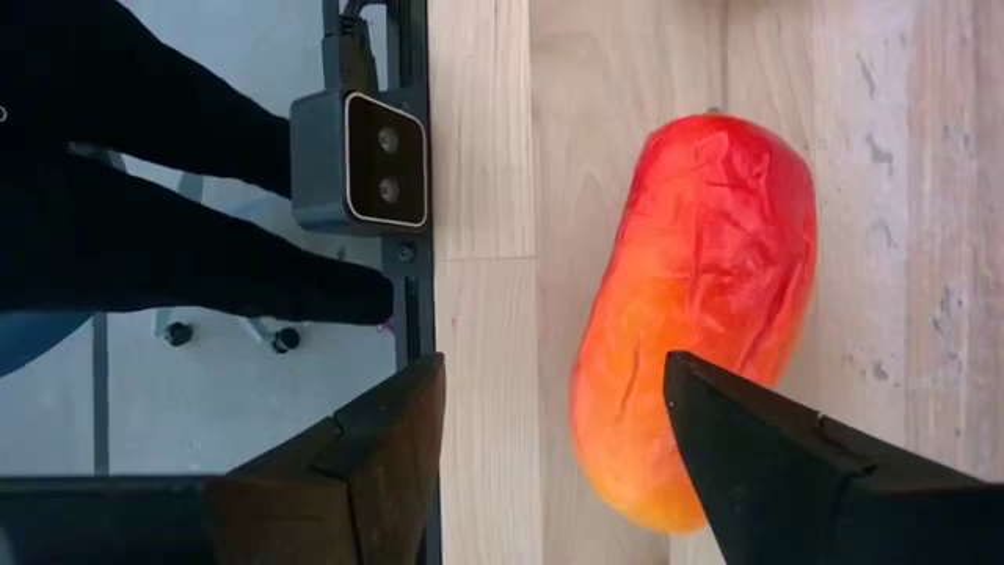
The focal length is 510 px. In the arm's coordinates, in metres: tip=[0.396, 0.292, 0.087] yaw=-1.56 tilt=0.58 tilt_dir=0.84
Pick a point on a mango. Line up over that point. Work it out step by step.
Mango: pixel (698, 314)
Where the gripper would land: (594, 360)
Error right in the picture: about 0.026 m
Error up in the picture: about 0.013 m
Picture right, in the arm's axes = (cos(yaw), sin(yaw)) = (cos(-1.56), sin(-1.56)) = (0.011, -1.000)
Picture up, in the arm's axes = (-sin(yaw), cos(yaw)) = (1.000, 0.011)
Move = error right * picture right + error up * picture up = 0.026 * (0.011, -1.000) + 0.013 * (1.000, 0.011) = (0.013, -0.026) m
New position = tip + move = (0.396, 0.292) + (0.013, -0.026) = (0.409, 0.266) m
Length of the move = sqrt(0.013^2 + (-0.026)^2) = 0.029 m
Lined up already (within 0.02 m)? 0.029 >= 0.02, so no
